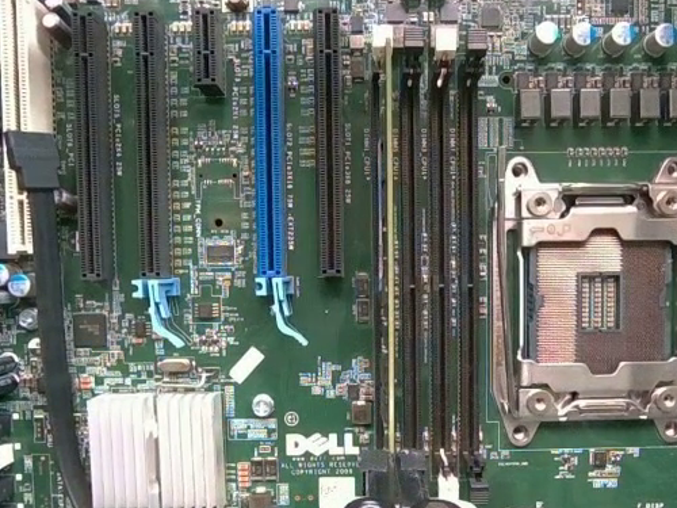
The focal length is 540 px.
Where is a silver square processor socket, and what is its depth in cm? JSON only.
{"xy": [603, 304], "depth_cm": 19.1}
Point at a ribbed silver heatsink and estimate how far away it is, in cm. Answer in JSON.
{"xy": [156, 453], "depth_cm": 18.6}
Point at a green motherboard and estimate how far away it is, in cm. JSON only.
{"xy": [270, 420], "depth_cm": 19.4}
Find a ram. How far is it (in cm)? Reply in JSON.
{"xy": [390, 255], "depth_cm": 16.6}
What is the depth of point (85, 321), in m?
0.19
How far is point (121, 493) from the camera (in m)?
0.18
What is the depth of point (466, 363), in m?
0.19
